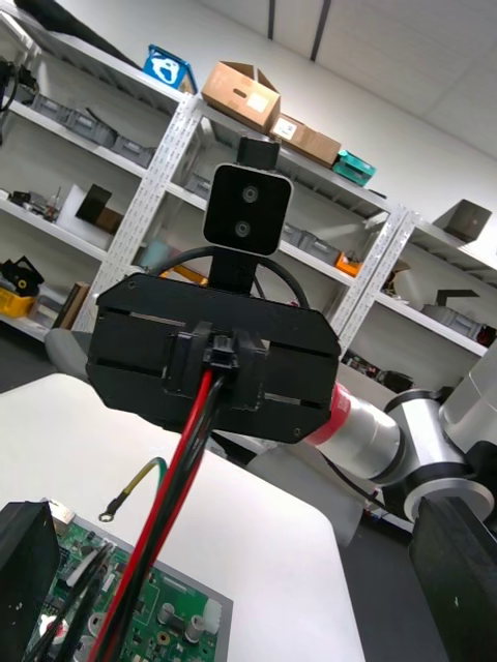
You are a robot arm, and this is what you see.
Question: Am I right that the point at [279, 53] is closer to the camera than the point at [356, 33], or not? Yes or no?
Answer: no

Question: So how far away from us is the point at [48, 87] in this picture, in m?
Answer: 2.77 m

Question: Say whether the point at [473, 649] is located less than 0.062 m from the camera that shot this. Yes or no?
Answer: no

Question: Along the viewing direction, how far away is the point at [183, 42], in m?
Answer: 2.69 m

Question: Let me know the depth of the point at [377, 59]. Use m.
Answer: 2.38 m

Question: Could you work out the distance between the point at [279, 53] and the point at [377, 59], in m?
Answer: 0.67 m

